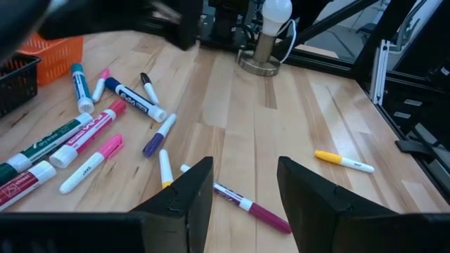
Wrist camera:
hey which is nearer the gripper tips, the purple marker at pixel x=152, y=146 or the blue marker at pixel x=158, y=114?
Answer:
the purple marker
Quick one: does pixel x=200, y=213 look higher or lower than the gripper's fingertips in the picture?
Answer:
lower
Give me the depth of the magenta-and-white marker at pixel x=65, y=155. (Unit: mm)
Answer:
234 millimetres
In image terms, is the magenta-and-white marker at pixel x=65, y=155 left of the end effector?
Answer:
yes
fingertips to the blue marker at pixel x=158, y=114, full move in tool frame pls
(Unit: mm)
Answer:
left by 105 millimetres / down by 34 millimetres / forward by 206 millimetres
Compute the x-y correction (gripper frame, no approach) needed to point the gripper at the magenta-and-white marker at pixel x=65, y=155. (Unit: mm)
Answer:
left by 178 millimetres / down by 51 millimetres
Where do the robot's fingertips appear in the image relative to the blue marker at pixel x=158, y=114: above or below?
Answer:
below
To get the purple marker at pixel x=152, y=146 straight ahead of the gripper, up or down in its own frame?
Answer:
down
